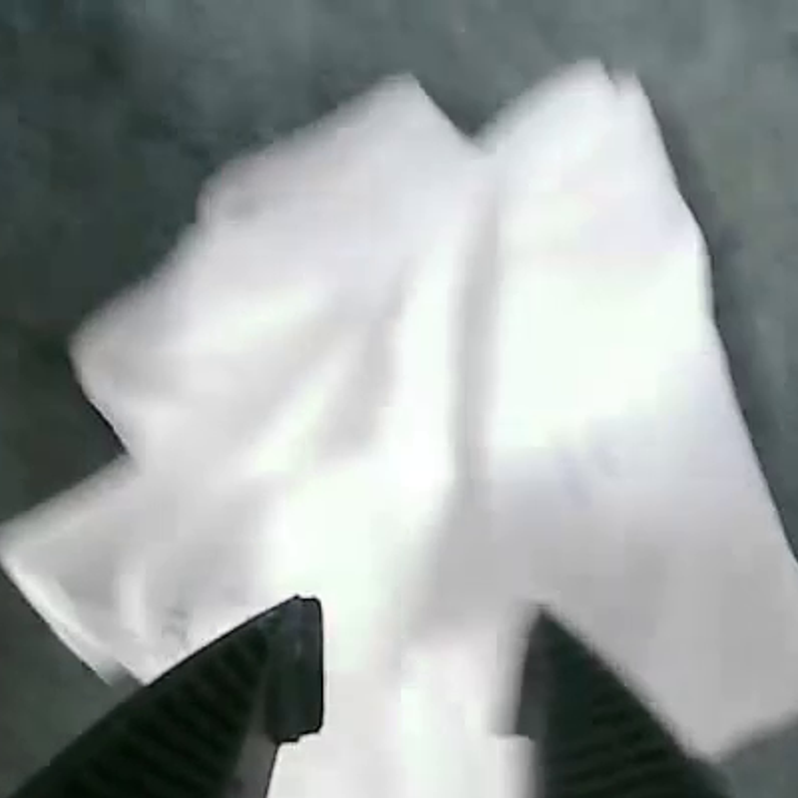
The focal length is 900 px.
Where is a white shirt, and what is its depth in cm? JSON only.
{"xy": [429, 479], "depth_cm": 22.0}
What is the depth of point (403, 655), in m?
0.234
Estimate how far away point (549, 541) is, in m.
0.229
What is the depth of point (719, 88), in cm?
20.7
